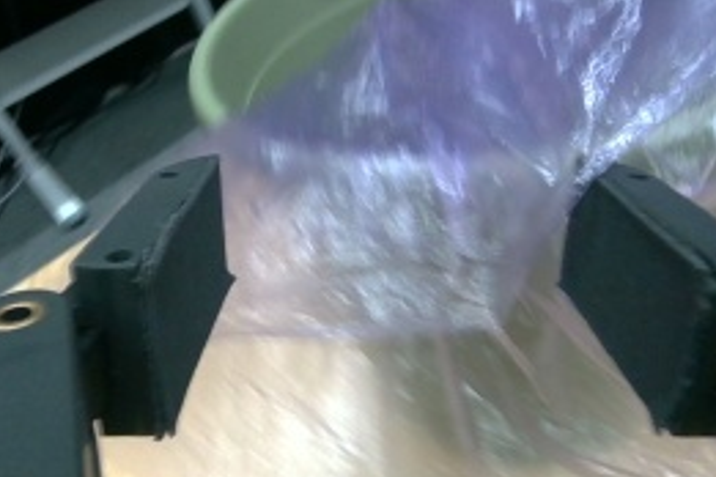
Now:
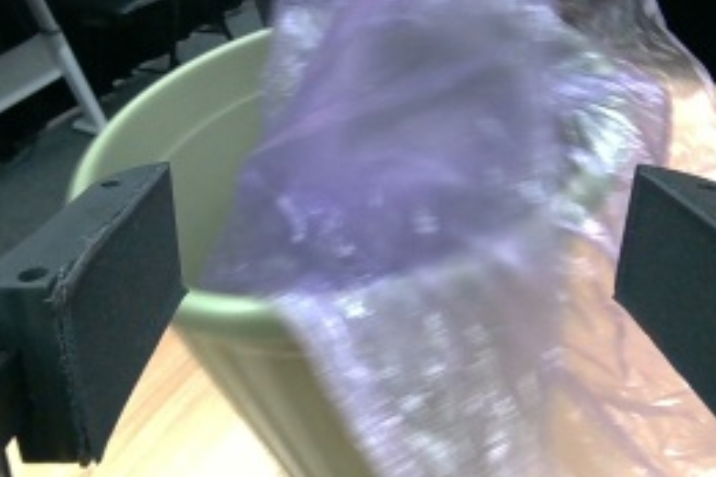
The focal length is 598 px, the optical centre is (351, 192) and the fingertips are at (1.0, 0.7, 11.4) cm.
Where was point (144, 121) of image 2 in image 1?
[252, 19]
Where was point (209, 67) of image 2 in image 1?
out of view
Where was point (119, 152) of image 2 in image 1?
[229, 52]
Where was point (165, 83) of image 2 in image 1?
out of view
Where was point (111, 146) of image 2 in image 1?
[219, 44]
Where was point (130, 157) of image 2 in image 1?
[239, 58]
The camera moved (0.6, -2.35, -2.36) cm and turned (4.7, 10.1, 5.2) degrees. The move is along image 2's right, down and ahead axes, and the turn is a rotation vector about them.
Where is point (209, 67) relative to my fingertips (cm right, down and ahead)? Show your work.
Match in image 1: out of view, so can't triangulate
Estimated depth ~ 31.4 cm
Right of the camera = (x - centre x) * depth / focal length = (209 - 351) * 31.4 / 598 = -7.5 cm
Down from the camera = (y - centre y) * depth / focal length = (67 - 192) * 31.4 / 598 = -6.6 cm
Offset = (right, down, depth) - fingertips = (-7.5, -6.6, 31.4) - (1.0, 0.7, 11.4) = (-8.5, -7.3, 20.0) cm
Would closing now pinch that exact spot? no
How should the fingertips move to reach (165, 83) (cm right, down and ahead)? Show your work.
Match in image 1: out of view, so can't triangulate
Estimated depth ~ 29.8 cm
Right of the camera = (x - centre x) * depth / focal length = (165 - 351) * 29.8 / 598 = -9.3 cm
Down from the camera = (y - centre y) * depth / focal length = (83 - 192) * 29.8 / 598 = -5.4 cm
Offset = (right, down, depth) - fingertips = (-9.3, -5.4, 29.8) - (1.0, 0.7, 11.4) = (-10.3, -6.1, 18.4) cm
Would closing now pinch that exact spot? no
